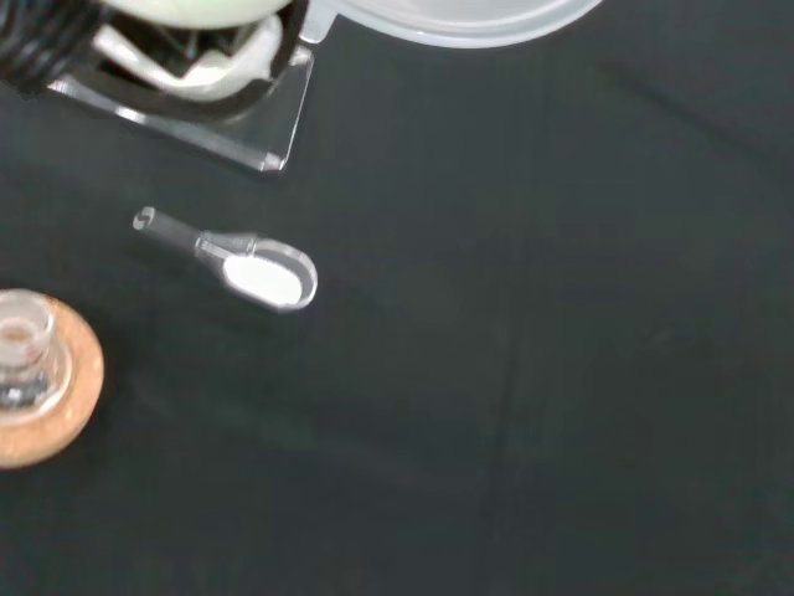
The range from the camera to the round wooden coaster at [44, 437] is 13.7 inches.
